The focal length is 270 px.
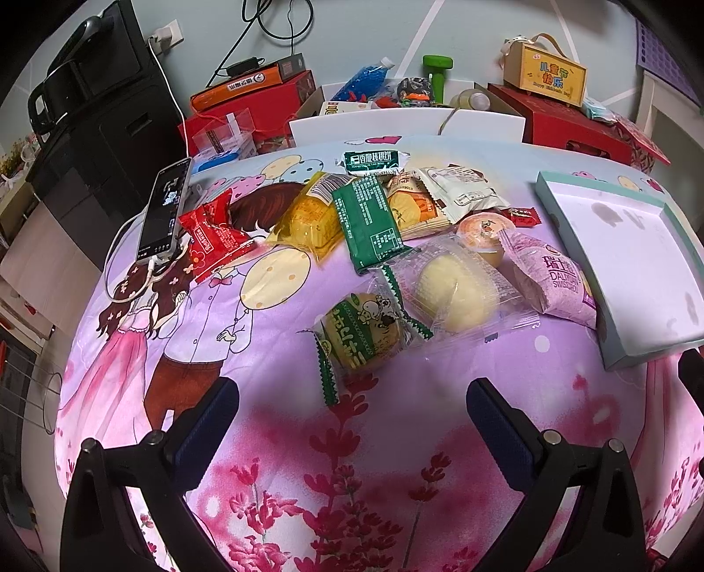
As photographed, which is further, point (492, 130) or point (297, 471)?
point (492, 130)

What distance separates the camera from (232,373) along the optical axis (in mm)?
184

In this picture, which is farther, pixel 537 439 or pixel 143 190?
pixel 143 190

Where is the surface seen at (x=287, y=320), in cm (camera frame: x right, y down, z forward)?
(-4.8, 1.4, 20.1)

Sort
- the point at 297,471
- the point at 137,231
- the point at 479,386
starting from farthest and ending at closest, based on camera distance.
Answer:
the point at 137,231 > the point at 297,471 > the point at 479,386

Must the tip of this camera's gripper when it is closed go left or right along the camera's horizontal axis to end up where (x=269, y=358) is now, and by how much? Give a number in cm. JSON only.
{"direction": "left", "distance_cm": 5.9}

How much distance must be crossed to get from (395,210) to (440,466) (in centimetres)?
19.2

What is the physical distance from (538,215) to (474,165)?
111mm

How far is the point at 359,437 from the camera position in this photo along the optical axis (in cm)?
14.9

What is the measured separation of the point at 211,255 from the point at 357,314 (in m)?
0.166

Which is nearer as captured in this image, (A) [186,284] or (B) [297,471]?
(B) [297,471]

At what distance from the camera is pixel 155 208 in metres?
0.291

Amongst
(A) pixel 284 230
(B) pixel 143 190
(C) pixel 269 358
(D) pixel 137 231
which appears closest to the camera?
(C) pixel 269 358

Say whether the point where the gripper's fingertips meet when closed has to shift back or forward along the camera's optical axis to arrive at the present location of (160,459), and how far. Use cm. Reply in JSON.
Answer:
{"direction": "back", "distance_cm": 7.9}

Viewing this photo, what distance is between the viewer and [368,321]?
0.522 feet

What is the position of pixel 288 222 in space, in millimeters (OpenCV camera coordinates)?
(-52, -67, 216)

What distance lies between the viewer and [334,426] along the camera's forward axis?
6.10 inches

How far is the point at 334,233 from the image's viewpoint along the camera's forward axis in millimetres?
221

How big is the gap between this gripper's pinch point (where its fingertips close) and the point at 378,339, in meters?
0.031

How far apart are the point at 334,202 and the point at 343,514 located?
0.221 m

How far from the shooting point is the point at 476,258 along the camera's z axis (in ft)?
0.543

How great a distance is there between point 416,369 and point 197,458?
136 mm

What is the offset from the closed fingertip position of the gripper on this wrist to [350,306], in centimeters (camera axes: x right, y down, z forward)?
(0.0, -3.2, 3.7)

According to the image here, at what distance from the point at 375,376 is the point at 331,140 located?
388 millimetres

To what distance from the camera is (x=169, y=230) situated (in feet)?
0.903

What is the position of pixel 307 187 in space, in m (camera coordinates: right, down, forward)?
(-0.038, -0.102, 0.222)

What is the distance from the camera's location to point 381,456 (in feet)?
0.461
